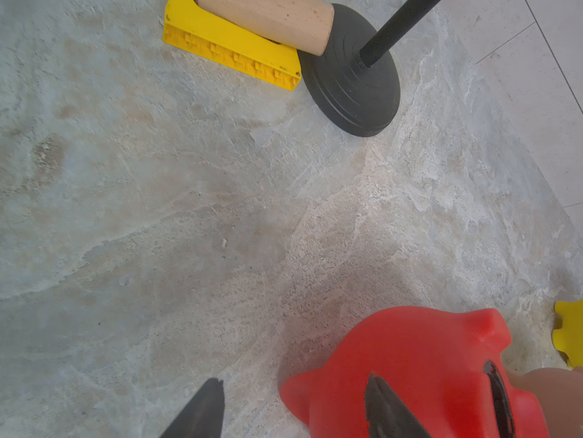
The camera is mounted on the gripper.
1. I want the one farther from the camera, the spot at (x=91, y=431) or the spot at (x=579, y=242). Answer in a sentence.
When the spot at (x=91, y=431) and the spot at (x=579, y=242) are compared by camera distance, the farther is the spot at (x=579, y=242).
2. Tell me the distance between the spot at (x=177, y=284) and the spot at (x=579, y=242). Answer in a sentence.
Measured point to point, the spot at (x=177, y=284) and the spot at (x=579, y=242) are 67.4 centimetres apart.
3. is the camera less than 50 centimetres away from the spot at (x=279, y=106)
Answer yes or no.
yes
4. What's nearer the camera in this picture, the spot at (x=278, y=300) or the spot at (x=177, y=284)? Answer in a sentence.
Looking at the spot at (x=278, y=300) and the spot at (x=177, y=284), what sits nearer the lens is the spot at (x=177, y=284).
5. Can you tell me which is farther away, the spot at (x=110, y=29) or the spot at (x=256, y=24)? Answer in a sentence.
Of the spot at (x=110, y=29) and the spot at (x=256, y=24), the more remote from the camera is the spot at (x=256, y=24).
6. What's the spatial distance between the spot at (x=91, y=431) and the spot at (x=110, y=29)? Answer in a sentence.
The real-world distance between the spot at (x=91, y=431) and the spot at (x=110, y=29) is approximately 19.7 centimetres.
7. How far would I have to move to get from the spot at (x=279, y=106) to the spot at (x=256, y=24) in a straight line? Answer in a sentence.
A string stretched from the spot at (x=279, y=106) to the spot at (x=256, y=24) would measure 5.0 centimetres.
